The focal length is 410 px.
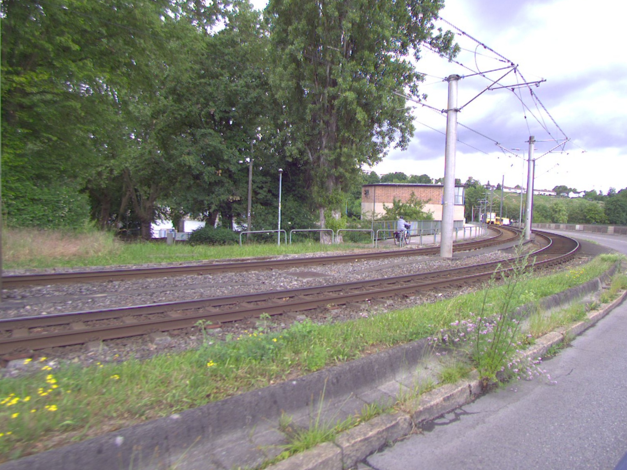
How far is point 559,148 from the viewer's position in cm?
2637

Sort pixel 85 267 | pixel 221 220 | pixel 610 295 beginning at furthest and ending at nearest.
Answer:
pixel 221 220 > pixel 85 267 > pixel 610 295

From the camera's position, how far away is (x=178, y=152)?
20538 mm

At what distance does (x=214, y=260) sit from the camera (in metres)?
13.2

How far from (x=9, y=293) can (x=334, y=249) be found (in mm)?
11517

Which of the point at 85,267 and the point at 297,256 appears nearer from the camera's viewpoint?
the point at 85,267

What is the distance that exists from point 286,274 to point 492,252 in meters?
11.8

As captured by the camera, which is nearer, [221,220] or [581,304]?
[581,304]

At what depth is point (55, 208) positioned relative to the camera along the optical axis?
50.0 ft

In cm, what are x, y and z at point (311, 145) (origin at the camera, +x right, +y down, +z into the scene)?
(-11, -463, 2186)

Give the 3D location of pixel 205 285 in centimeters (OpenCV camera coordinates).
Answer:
(-225, 102, 862)

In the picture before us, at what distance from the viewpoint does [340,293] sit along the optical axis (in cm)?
821

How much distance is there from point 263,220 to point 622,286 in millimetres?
18322

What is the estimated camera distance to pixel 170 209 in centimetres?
2223

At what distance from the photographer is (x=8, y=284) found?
26.2 ft

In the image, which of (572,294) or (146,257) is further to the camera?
(146,257)

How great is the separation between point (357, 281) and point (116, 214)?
53514mm

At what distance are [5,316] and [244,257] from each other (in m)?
8.03

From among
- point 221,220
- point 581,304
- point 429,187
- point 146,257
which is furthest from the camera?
point 429,187

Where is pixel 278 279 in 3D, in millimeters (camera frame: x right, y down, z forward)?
(-832, 1030, 9764)

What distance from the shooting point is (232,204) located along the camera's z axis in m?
23.7

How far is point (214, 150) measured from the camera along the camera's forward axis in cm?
2399

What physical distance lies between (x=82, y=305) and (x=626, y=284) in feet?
37.1
